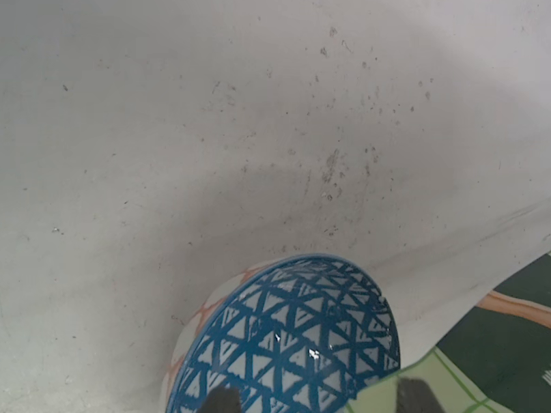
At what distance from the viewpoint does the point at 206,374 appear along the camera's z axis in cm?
19.4

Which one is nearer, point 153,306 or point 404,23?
point 153,306

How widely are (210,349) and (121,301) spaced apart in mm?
48

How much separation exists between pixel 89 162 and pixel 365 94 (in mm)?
165

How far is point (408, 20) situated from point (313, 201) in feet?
0.44

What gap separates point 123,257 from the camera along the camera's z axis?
0.693 ft

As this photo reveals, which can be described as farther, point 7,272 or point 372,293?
point 372,293

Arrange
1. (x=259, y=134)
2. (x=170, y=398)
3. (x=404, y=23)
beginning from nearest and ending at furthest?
(x=170, y=398) → (x=259, y=134) → (x=404, y=23)

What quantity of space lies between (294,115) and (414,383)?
0.18 meters

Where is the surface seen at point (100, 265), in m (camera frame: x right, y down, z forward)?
(-0.075, 0.022, 0.206)

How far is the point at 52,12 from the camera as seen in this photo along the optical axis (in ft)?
0.59

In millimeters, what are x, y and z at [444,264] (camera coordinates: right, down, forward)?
(126, 38, 343)

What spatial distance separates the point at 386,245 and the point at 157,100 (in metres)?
0.17

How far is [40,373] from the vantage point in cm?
20.0

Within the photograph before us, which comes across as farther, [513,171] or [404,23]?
[513,171]

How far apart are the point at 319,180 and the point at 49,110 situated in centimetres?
14.4

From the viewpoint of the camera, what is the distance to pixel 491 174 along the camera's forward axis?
1.196 ft

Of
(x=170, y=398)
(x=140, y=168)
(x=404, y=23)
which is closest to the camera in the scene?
(x=170, y=398)

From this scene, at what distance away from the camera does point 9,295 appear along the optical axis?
189 mm

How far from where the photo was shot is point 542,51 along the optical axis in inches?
15.26

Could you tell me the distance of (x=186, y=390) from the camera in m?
0.18

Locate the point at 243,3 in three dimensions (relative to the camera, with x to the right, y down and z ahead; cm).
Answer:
(-1.6, -9.7, 22.4)

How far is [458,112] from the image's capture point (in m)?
0.33
